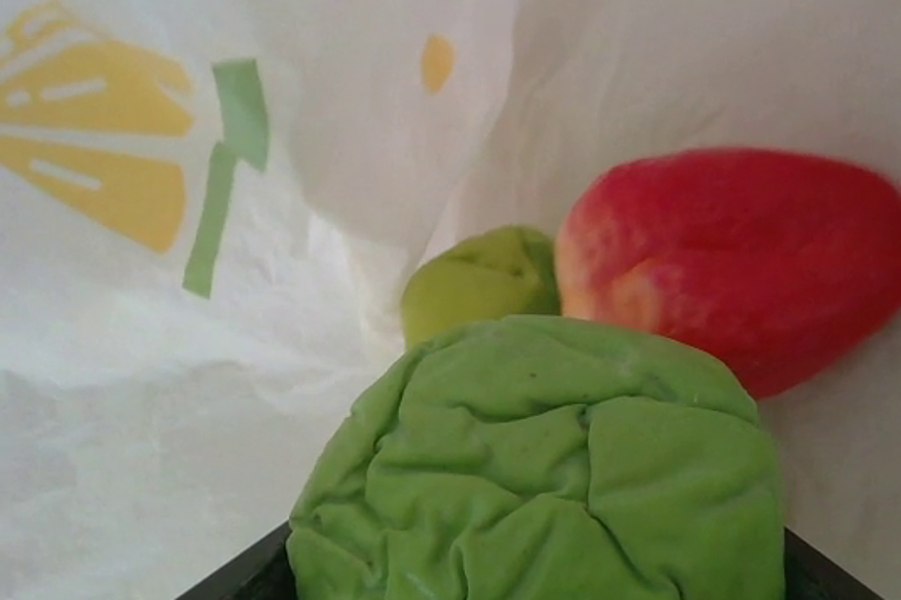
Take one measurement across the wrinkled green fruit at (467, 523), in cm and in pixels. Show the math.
True size ≈ 6.1 cm
Edges: (291, 523), (781, 523)
Size in the image = 781 - 291 = 490 px
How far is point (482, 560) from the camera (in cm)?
7.3
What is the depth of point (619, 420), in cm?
8.1
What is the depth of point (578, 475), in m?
0.08
